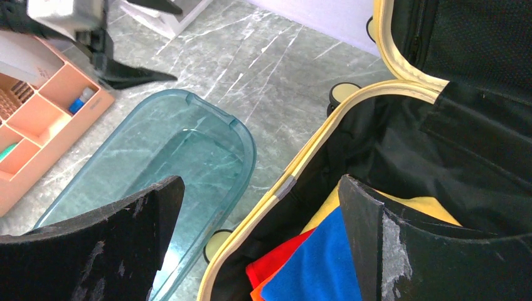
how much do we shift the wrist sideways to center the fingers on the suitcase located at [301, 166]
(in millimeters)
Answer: Roughly 42 millimeters right for the suitcase located at [301, 166].
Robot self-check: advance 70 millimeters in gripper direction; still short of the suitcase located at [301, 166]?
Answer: Yes.
